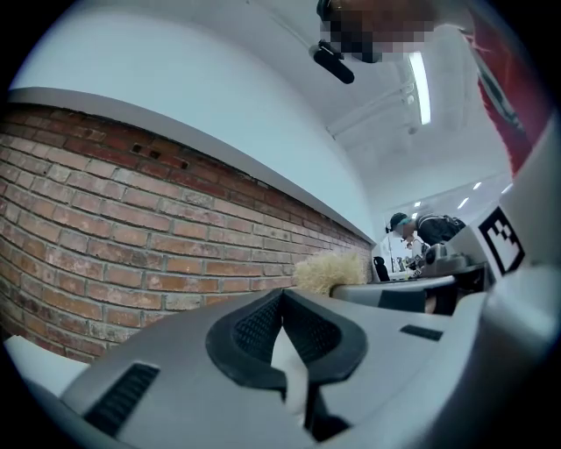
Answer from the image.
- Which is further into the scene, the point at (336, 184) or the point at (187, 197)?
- The point at (336, 184)
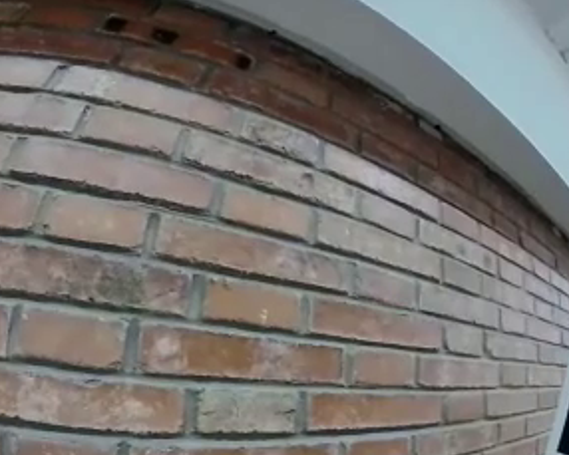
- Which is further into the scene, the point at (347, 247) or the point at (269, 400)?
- The point at (347, 247)
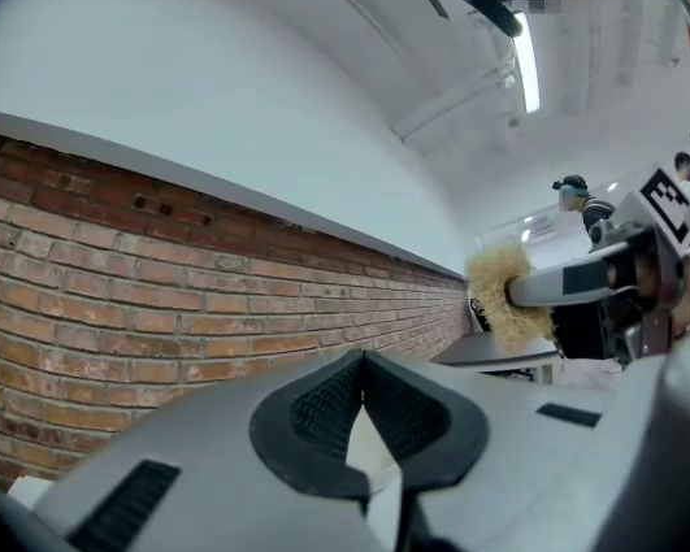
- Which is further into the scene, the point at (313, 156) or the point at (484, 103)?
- The point at (484, 103)
